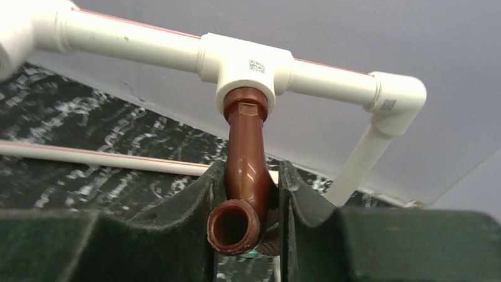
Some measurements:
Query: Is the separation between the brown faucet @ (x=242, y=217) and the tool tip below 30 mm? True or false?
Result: false
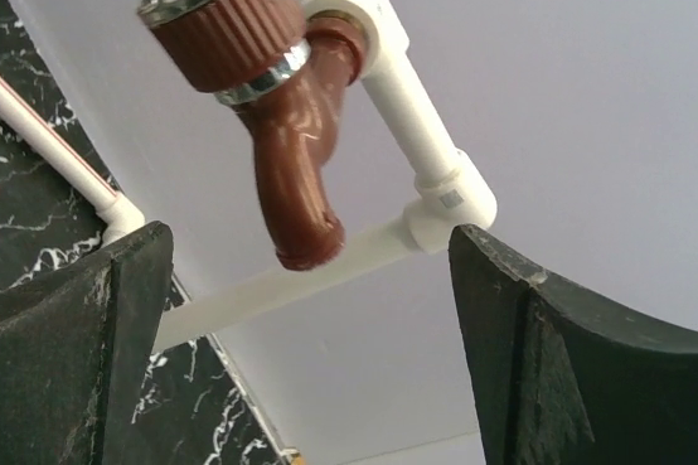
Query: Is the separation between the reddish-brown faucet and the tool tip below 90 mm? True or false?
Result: true
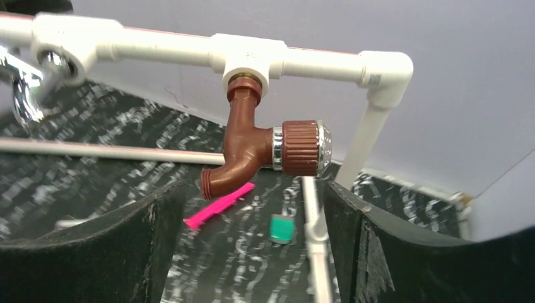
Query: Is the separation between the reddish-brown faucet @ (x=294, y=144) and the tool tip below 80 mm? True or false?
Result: true
